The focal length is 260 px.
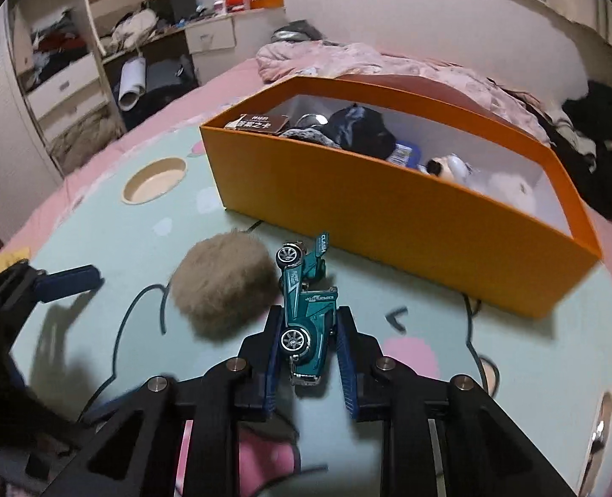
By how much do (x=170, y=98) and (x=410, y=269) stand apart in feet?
5.358

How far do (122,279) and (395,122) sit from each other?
23.3 cm

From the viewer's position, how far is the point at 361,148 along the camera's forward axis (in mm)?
136

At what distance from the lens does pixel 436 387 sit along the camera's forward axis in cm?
6.5

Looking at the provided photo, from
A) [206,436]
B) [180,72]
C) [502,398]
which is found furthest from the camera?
[180,72]

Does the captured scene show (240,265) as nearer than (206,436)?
No

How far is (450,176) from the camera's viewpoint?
15.3 centimetres

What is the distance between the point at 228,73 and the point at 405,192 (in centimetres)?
109.3

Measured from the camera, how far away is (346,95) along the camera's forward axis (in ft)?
0.611

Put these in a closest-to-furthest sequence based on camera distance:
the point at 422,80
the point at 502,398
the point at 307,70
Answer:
1. the point at 502,398
2. the point at 422,80
3. the point at 307,70

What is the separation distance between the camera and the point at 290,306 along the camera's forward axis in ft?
0.365

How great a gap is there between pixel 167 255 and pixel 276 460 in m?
0.139

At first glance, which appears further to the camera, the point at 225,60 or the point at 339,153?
the point at 225,60

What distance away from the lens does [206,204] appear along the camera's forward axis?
0.188 m

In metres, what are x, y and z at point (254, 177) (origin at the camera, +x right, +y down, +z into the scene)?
(-0.028, -0.039, 0.140)

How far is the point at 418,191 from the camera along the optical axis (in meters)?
0.097

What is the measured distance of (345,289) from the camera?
14.0 centimetres

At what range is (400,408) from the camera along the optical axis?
2.20 inches

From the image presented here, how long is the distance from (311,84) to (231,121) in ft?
0.287

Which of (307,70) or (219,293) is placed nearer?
(219,293)

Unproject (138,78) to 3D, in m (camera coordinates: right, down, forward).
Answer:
(-0.970, -0.981, 1.037)

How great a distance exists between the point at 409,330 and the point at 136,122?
69.21 inches

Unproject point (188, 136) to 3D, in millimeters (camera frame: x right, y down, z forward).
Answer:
(-143, -136, 275)
